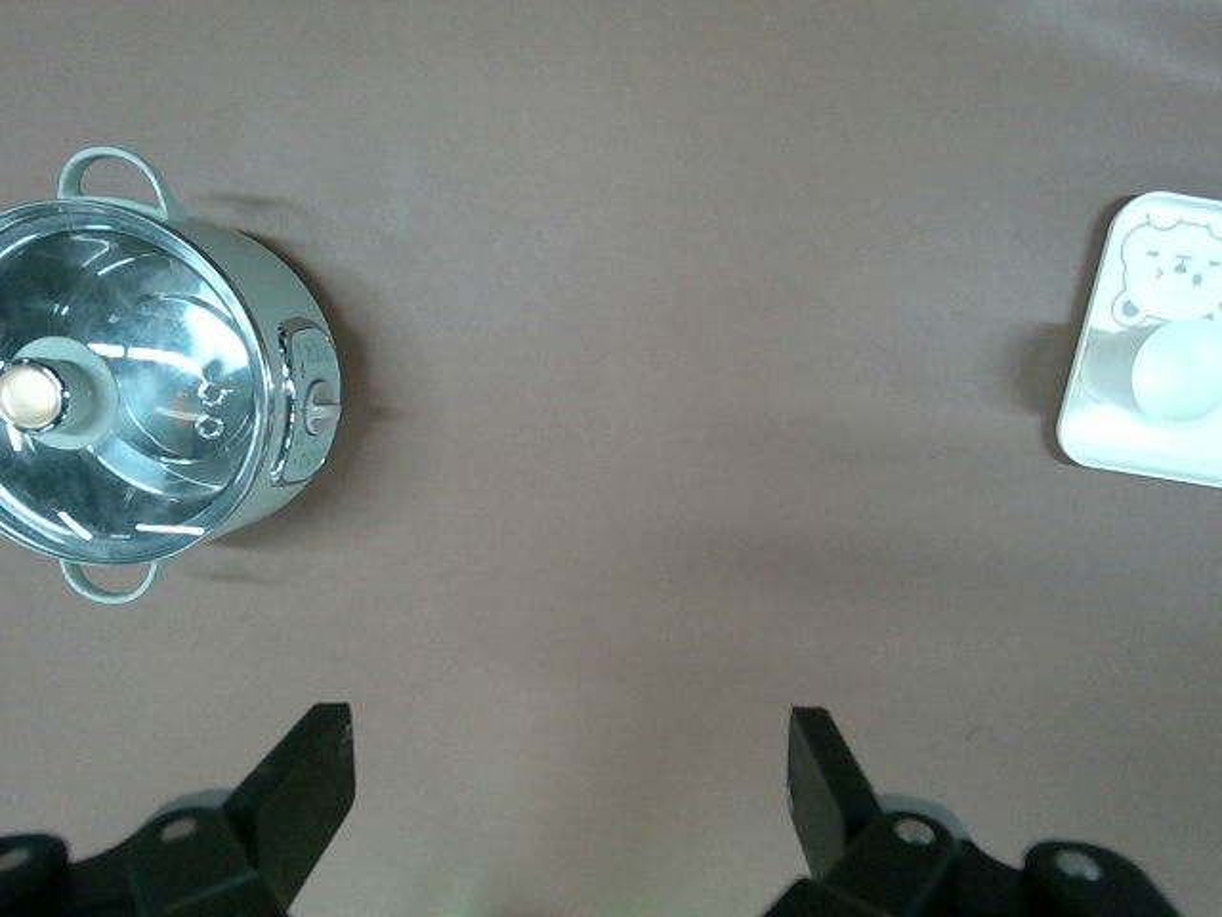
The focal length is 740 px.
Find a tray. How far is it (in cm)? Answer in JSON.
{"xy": [1144, 436], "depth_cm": 60.8}
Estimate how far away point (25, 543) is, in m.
0.502
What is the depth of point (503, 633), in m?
0.655
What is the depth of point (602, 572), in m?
0.643
